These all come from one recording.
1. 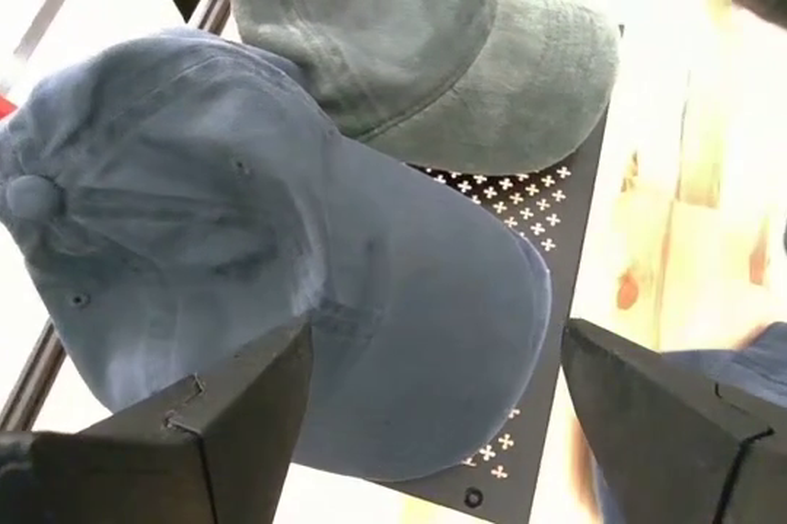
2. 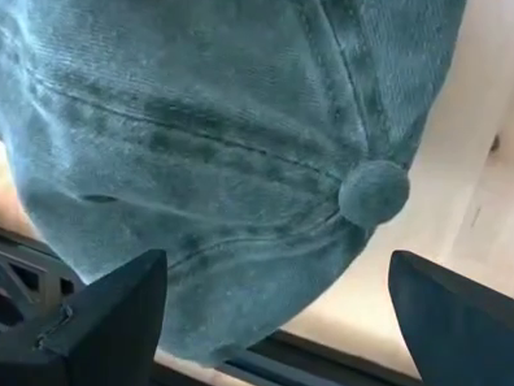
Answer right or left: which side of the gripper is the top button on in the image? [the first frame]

Left.

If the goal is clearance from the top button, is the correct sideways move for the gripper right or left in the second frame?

Left.

